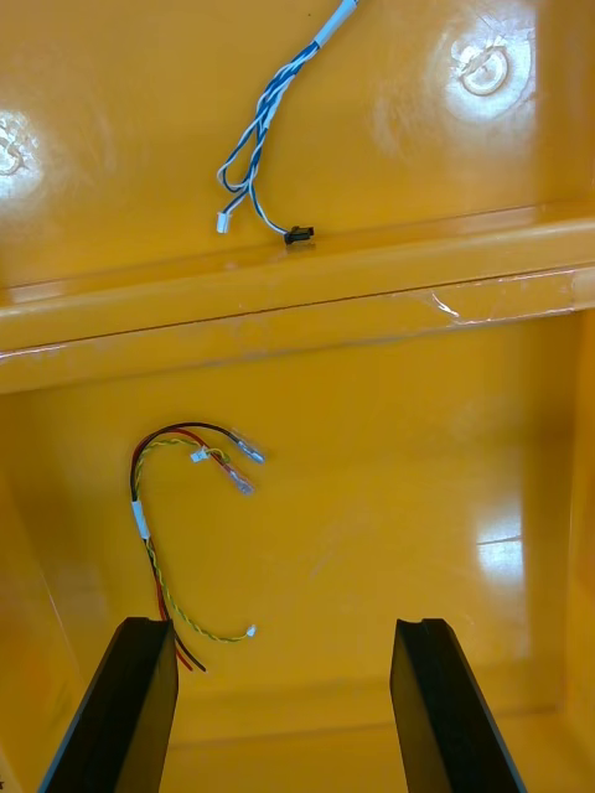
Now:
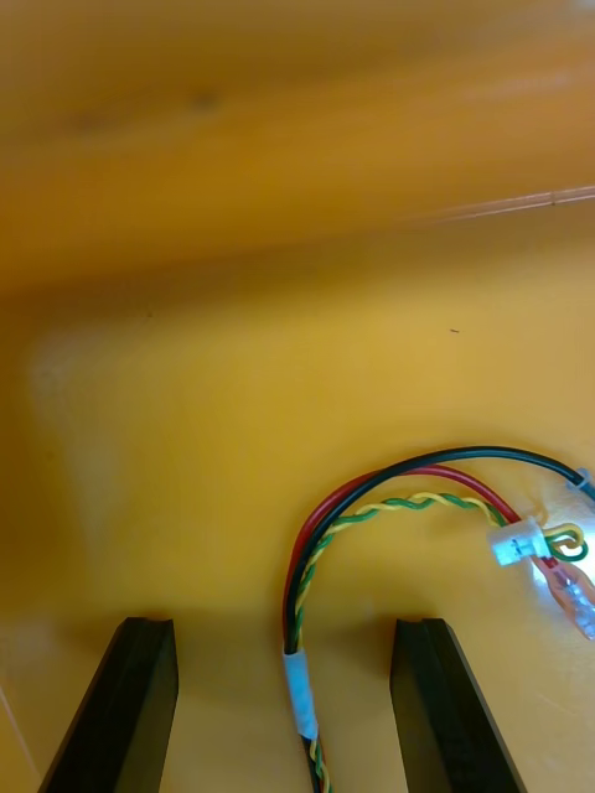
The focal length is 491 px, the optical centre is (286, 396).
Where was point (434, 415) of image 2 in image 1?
[178, 411]
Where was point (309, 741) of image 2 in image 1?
[145, 540]
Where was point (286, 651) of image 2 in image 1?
[132, 501]
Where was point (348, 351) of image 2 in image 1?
[145, 389]
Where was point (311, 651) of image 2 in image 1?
[144, 502]
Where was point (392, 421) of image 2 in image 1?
[163, 413]
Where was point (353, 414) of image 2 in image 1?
[149, 411]
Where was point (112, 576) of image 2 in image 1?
[65, 471]
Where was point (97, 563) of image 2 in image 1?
[60, 466]
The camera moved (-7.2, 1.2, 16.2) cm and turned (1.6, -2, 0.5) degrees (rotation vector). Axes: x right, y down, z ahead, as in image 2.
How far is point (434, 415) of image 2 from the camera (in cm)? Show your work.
In image 1: (178, 411)
Lens distortion: small
With the camera's turn undone = (178, 411) rotated by (-1.6, 2, -0.5) degrees = (196, 425)
Disparity in x = 196 − 434 = -238 px
Pixels from centre = 196 − 286 = -90 px
Depth = (focal length × move right − pixels from centre × move ahead) ÷ disparity = (491 × (-7.2) − (-90) × 16.2) ÷ (-238) = (-3535.2 − (-1458)) ÷ (-238) = -2077.2 ÷ (-238) = 8.7 cm
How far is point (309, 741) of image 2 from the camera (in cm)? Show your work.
In image 1: (145, 540)
Lens distortion: too large to triangulate
Estimated depth ≈ 10.7 cm
